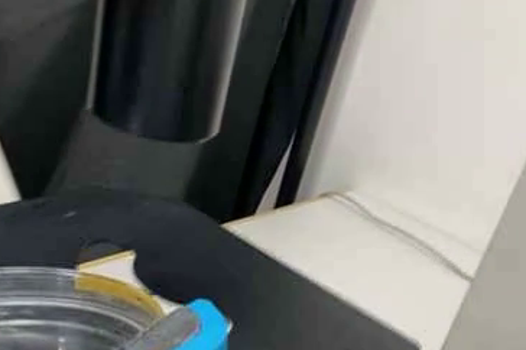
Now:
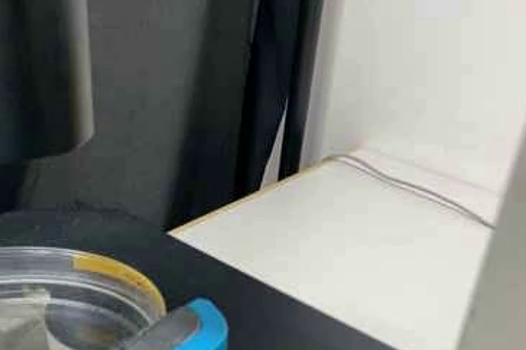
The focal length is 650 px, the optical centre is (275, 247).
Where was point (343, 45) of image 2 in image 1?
[351, 96]
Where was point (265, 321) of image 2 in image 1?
[295, 295]
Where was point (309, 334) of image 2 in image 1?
[329, 310]
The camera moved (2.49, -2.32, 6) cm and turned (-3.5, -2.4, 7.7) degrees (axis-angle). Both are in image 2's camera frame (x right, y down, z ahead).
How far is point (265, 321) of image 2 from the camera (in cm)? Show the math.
In image 1: (295, 295)
Lens distortion: small
Corrected for the turn = (295, 295) rotated by (3.5, 2.4, -7.7) degrees = (326, 250)
Parallax in y = 250 − 321 = -71 px
Pixels from centre = 250 − 247 = 3 px
Depth = (focal length × move down − pixels from centre × move ahead) ÷ parallax = (650 × (-2.32) − 3 × 6) ÷ (-71) = (-1508 − 18) ÷ (-71) = -1526 ÷ (-71) = 21.5 cm
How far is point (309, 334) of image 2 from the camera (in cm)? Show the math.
In image 1: (329, 310)
Lens distortion: small
Corrected for the turn = (329, 310) rotated by (3.5, 2.4, -7.7) degrees = (362, 261)
Parallax in y = 261 − 334 = -73 px
Pixels from centre = 261 − 247 = 14 px
Depth = (focal length × move down − pixels from centre × move ahead) ÷ parallax = (650 × (-2.32) − 14 × 6) ÷ (-73) = (-1508 − 84) ÷ (-73) = -1592 ÷ (-73) = 21.8 cm
